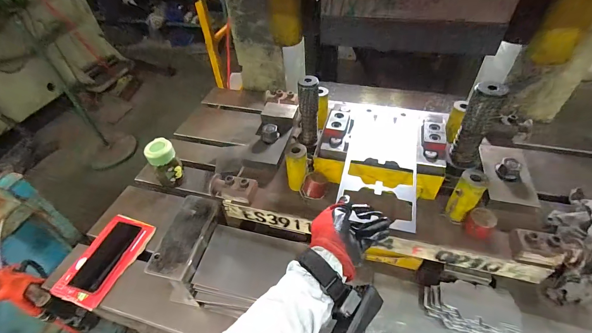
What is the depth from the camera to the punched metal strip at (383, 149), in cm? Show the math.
Edge pixels: (404, 119), (404, 232)
Real span across the view: about 20.1 cm
Span in the image = 232 - 119 = 113 px
Focal length: about 300 px
Distance = focal length * real span / span in the image = 300 * 20.1 / 113 = 53.4 cm
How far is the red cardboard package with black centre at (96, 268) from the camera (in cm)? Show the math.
Edge pixels: (141, 221), (69, 301)
Real span across the view: about 24.0 cm
Span in the image = sqrt((141 - 69)^2 + (301 - 221)^2) = 108 px
Distance = focal length * real span / span in the image = 300 * 24.0 / 108 = 66.7 cm
